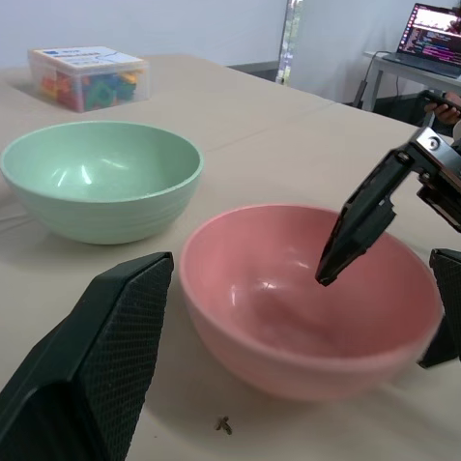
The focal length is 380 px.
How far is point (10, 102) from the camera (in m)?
0.481
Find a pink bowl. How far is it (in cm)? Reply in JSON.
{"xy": [301, 339], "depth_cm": 22.4}
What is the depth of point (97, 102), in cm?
49.4
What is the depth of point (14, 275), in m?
0.242
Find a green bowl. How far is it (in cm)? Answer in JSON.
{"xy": [99, 181], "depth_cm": 33.3}
